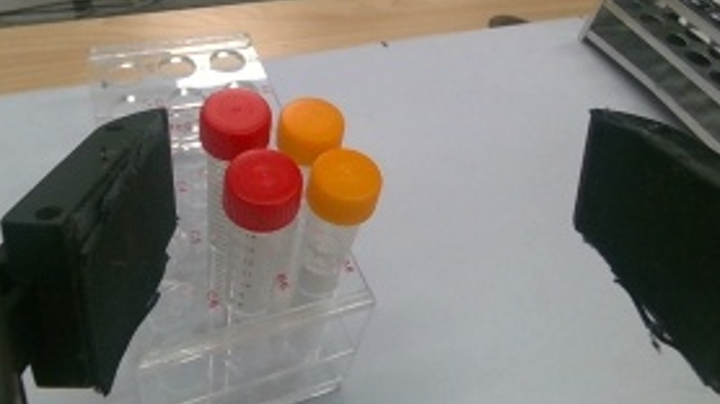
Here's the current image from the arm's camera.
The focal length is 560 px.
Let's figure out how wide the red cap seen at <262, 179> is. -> Just about 1.9 cm.
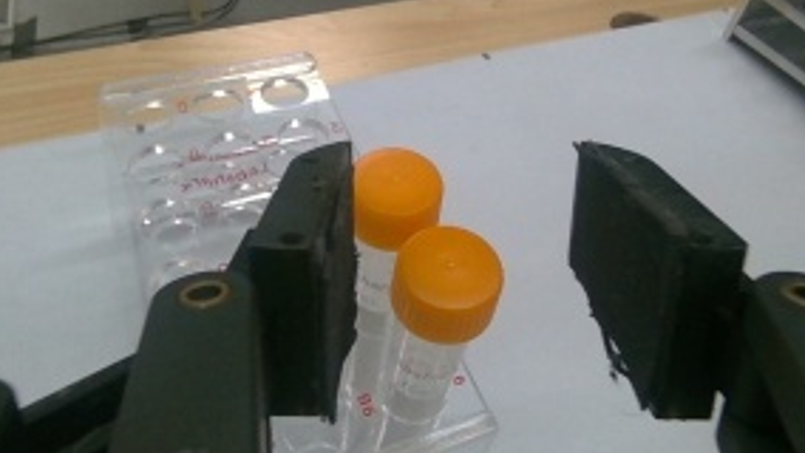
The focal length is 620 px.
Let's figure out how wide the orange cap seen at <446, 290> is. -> Just about 2.0 cm.
